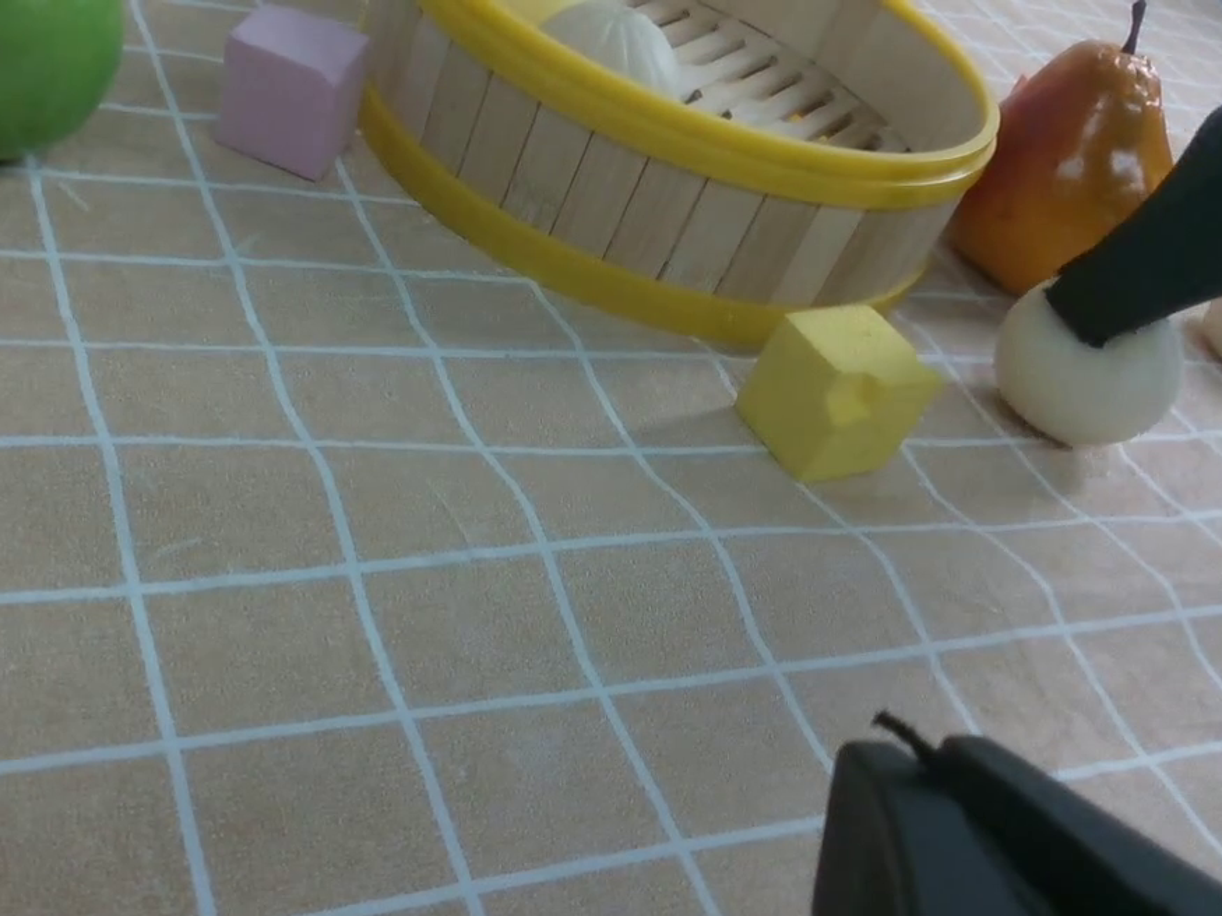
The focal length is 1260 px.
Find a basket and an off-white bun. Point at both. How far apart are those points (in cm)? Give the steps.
Basket: at (750, 204), depth ≈ 35.8 cm
Off-white bun: at (1091, 395), depth ≈ 38.5 cm
Offset in the image plane ≈ 12.2 cm
Depth offset = 38.5 - 35.8 = 2.7 cm
Straight-line distance = √(offset in the image plane² + depth offset²) = √(12.2² + 2.7²) = 12.5 cm
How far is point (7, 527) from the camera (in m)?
0.260
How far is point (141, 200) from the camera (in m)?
0.354
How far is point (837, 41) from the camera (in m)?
0.490
